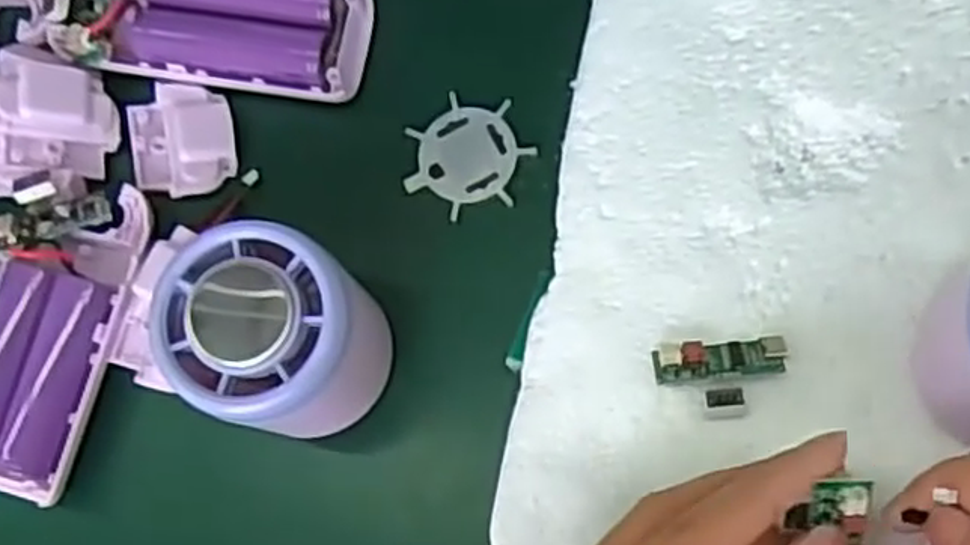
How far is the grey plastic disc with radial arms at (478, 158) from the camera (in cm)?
32.7
